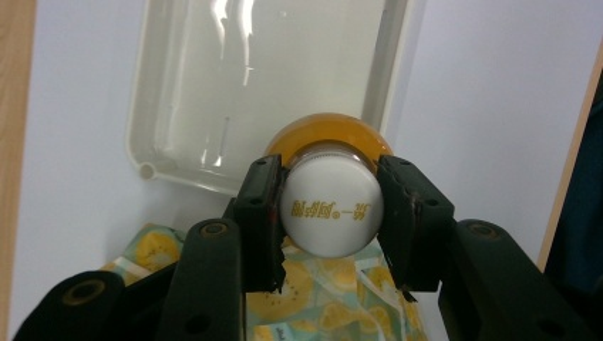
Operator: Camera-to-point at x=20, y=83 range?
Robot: Approximately 319 mm.
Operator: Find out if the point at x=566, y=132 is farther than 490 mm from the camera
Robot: No.
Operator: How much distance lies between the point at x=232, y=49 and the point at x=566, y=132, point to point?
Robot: Approximately 296 mm.
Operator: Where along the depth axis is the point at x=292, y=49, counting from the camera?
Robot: Approximately 269 mm.
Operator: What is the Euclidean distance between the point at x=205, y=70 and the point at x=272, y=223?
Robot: Approximately 236 mm.
